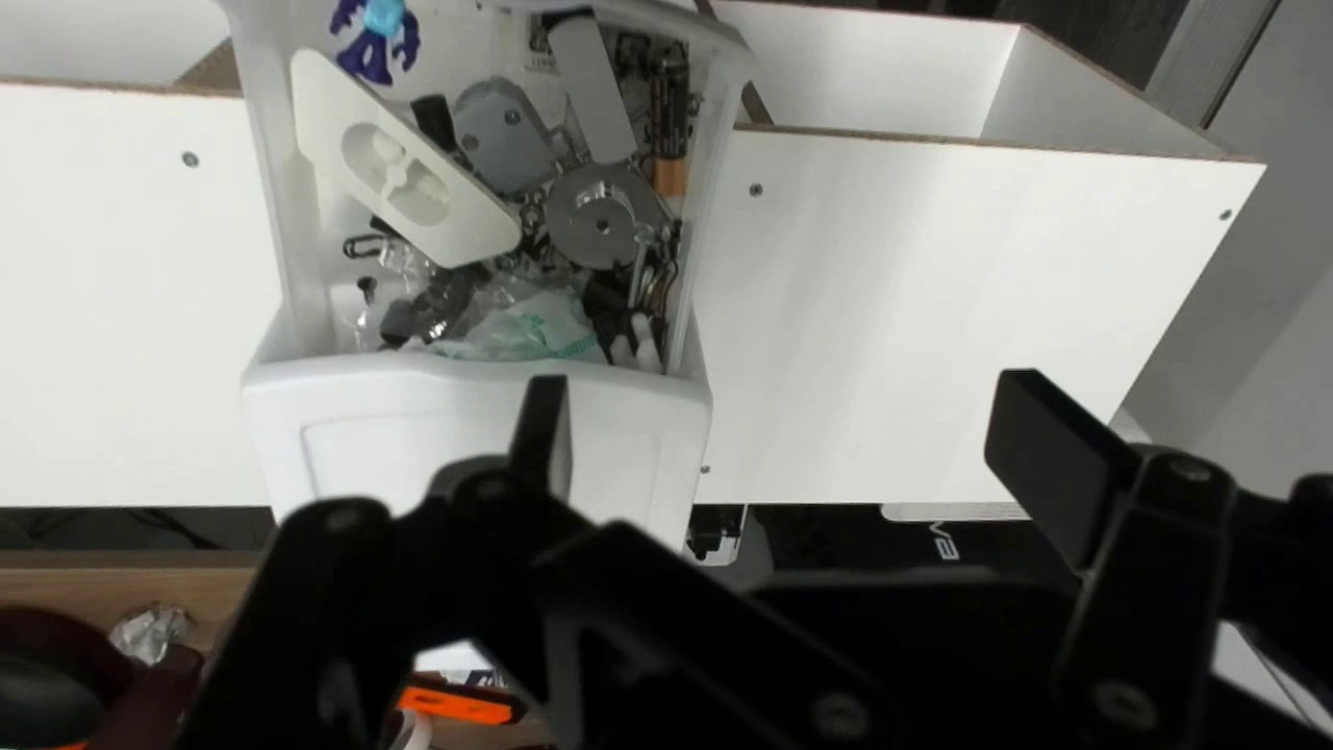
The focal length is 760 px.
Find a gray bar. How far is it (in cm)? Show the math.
Location: (593, 90)
Edge pixels: (567, 98), (617, 81)
Apparent span = √((617 − 567)² + (98 − 81)²) = 53 px
Actual span ≈ 1.8 cm
Distance = focal length × actual span ÷ apparent span = 760 × 1.8 ÷ 53 = 25.8 cm
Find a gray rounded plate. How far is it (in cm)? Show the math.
Location: (504, 138)
Edge pixels: (468, 165), (536, 111)
Apparent span = √((536 − 468)² + (165 − 111)²) = 87 px
Actual span ≈ 3.1 cm
Distance = focal length × actual span ÷ apparent span = 760 × 3.1 ÷ 87 = 27.1 cm
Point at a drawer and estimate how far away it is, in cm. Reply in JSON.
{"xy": [710, 156], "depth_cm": 26.8}
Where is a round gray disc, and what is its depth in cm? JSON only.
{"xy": [593, 223], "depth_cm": 29.2}
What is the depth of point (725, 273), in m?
0.459
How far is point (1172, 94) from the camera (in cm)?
126.2
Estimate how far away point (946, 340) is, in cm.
50.8
